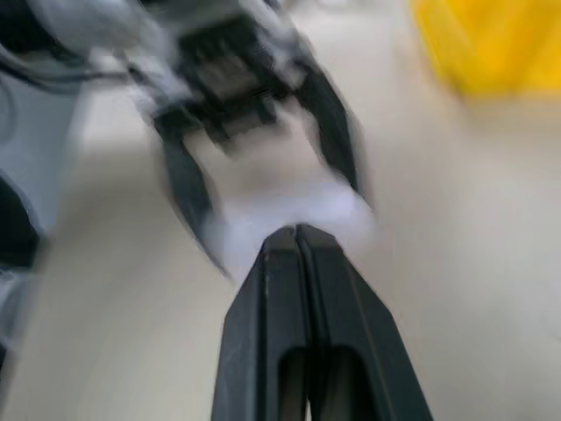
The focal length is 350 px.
Which of the point at (173,106) or the point at (545,60) is the shorter distance from the camera? Use a full sentence.
=> Checking the point at (173,106) against the point at (545,60), the one with less depth is the point at (173,106).
Which of the point at (316,319) or the point at (219,54) is the shorter distance from the camera? Use a full sentence.
=> Checking the point at (316,319) against the point at (219,54), the one with less depth is the point at (316,319).
Where along the depth axis is the point at (287,86), counting from the camera? Use a full sentence.
=> The range from the camera to the point at (287,86) is 154 mm.
how far is it the point at (254,90) to the point at (545,60)
Use a full sentence.
=> distance from the point at (254,90) to the point at (545,60) is roughly 214 mm
If you stretched a string from the point at (316,319) straight to the point at (173,106), how long would it be? Use a full sentence.
=> distance from the point at (316,319) to the point at (173,106) is roughly 119 mm
How far does the camera sit from the point at (291,96)? Use a full sentence.
=> The camera is separated from the point at (291,96) by 158 mm.
Camera distance of the point at (254,90)? Use a full sentence.
=> Along the camera's viewing axis, the point at (254,90) is 152 mm out.
